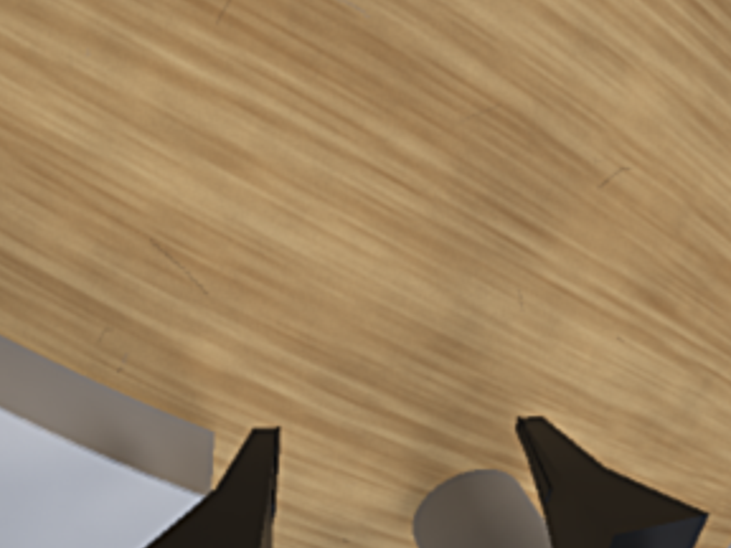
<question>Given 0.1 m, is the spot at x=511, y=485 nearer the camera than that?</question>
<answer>no</answer>
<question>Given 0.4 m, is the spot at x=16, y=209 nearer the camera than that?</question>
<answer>yes</answer>
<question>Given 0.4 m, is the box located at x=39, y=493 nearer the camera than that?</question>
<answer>yes</answer>
